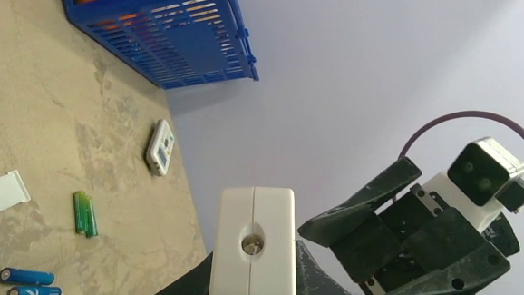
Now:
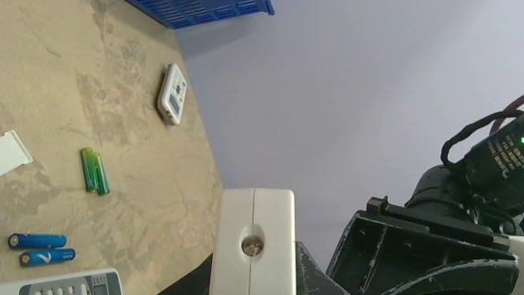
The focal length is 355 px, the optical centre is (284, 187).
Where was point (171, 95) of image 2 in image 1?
[160, 148]
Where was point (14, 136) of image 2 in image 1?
[16, 176]
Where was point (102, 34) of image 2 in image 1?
[101, 90]
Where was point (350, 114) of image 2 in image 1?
[327, 172]
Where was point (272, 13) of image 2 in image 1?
[257, 79]
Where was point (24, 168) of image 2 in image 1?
[21, 206]
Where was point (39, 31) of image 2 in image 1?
[47, 84]
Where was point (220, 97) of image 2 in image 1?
[204, 152]
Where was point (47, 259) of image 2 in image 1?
out of view
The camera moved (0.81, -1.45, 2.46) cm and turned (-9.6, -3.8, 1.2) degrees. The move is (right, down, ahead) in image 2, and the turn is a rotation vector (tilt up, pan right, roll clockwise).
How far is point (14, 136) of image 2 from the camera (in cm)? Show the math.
Match in image 1: (16, 176)
Lens distortion: small
With the camera's turn undone = (16, 176) rotated by (9.6, 3.8, -1.2) degrees = (46, 123)
Parallax in x = 46 - 14 = 32 px
Pixels from centre = 46 - 284 = -238 px
Depth = (focal length * move right - pixels from centre * move ahead) / parallax = (355 * 0.81 - (-238) * 2.46) / 32 = (287.55 - (-585.48)) / 32 = 873.03 / 32 = 27.3 cm
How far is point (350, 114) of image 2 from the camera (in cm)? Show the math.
Match in image 1: (327, 172)
Lens distortion: small
With the camera's turn undone = (327, 172) rotated by (9.6, 3.8, -1.2) degrees = (351, 110)
Parallax in y = 110 - 114 = -4 px, too small to triangulate
Depth: about 75.2 cm
